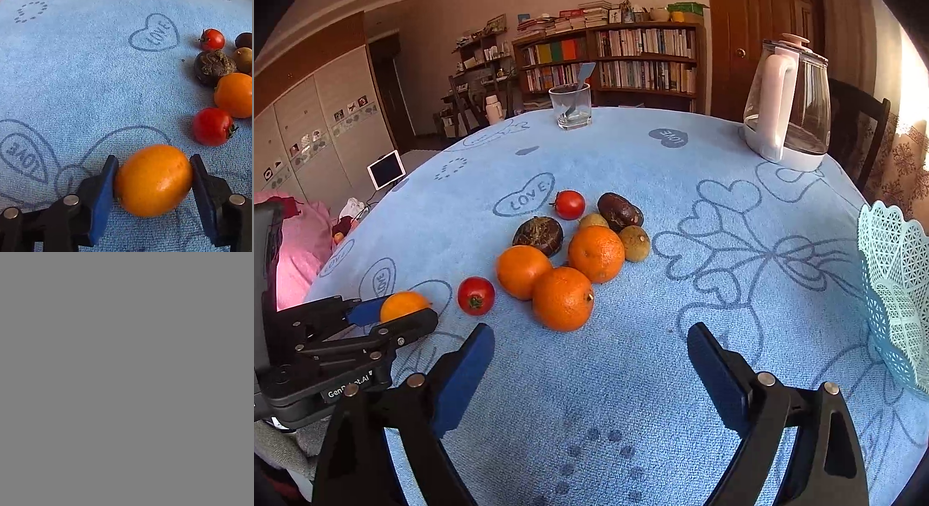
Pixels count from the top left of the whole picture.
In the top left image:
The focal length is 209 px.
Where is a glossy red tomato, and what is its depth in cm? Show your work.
Location: (213, 126)
Edge pixels: (197, 112), (226, 142)
Apparent size = sqrt((226 - 197)^2 + (142 - 112)^2) = 42 px
Actual size: about 2.9 cm
Distance from the camera = focal length * actual size / apparent size = 209 * 2.9 / 42 = 14.4 cm
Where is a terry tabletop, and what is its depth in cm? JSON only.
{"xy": [74, 72], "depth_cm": 18.0}
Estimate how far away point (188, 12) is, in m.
0.277
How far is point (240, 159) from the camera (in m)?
0.144
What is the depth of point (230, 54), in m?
0.226
